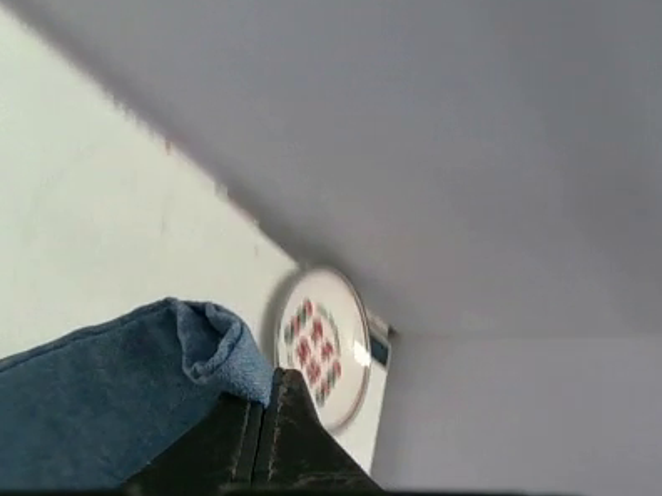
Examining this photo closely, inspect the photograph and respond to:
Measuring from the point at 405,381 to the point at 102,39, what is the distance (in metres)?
0.63

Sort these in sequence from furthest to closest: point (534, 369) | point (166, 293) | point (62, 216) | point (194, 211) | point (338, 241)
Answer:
point (534, 369)
point (338, 241)
point (194, 211)
point (166, 293)
point (62, 216)

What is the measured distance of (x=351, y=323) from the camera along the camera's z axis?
32.76 inches

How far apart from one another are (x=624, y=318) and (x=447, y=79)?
442 mm

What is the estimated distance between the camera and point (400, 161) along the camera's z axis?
1.951 feet

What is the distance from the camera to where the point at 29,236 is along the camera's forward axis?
48.3 cm

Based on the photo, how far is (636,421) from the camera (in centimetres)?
76.9

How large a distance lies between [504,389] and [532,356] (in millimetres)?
57

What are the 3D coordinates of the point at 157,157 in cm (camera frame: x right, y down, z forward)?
(-15.9, -8.2, 60.4)

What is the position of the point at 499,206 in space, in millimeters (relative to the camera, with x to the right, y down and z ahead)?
(157, -38, 631)

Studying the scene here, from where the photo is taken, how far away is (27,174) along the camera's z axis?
489mm

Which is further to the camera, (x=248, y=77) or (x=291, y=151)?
(x=291, y=151)

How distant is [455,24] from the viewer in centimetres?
44.9

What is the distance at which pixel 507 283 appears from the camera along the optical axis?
769 mm

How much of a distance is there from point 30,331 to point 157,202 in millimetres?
174

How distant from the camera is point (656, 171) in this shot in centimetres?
54.2

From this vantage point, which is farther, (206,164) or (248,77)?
(206,164)

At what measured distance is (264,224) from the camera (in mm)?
746

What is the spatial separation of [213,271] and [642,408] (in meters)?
0.53

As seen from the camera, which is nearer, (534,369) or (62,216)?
(62,216)

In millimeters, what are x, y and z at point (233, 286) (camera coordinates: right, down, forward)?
(-101, 40, 669)

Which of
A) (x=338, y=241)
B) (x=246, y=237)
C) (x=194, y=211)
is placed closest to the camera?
(x=194, y=211)

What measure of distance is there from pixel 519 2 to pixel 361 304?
0.48 m
